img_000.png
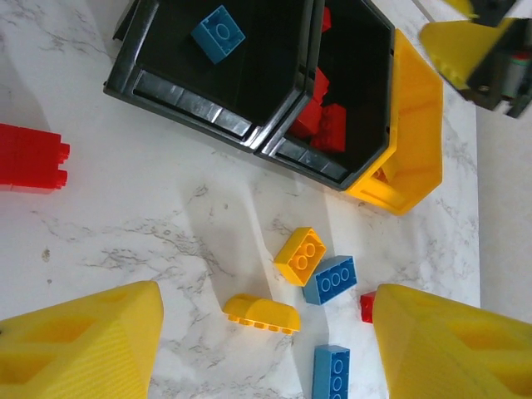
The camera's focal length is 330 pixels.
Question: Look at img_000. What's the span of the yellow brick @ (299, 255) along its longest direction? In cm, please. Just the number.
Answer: 5.4

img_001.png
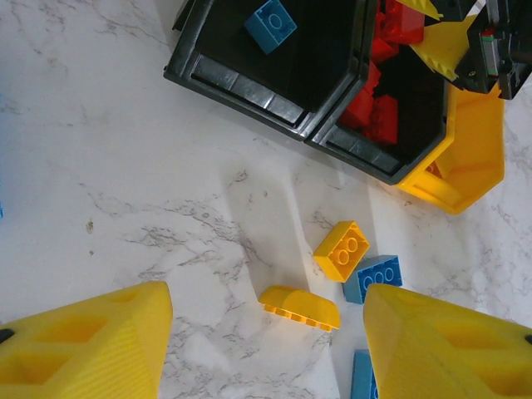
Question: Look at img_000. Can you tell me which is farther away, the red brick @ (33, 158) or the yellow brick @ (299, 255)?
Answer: yellow brick

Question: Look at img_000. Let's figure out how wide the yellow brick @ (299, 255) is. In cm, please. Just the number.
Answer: 3.8

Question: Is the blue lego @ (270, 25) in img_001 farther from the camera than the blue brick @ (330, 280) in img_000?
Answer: No

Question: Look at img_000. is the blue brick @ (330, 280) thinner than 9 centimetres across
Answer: Yes

